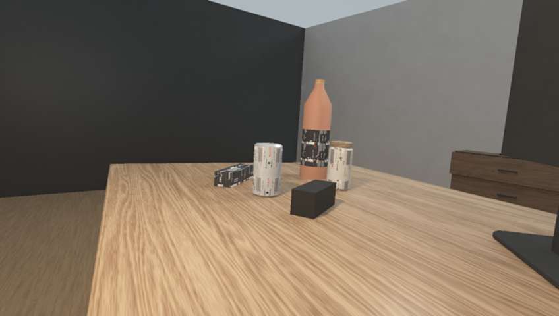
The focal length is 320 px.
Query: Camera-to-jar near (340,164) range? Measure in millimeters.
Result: 854 millimetres
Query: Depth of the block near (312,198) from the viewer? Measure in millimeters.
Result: 601 millimetres
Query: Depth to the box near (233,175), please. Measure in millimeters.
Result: 829 millimetres
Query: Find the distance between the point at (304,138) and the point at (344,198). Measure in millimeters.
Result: 290 millimetres
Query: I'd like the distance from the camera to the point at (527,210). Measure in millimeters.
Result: 776 millimetres
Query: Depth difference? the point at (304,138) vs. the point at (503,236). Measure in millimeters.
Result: 471 millimetres
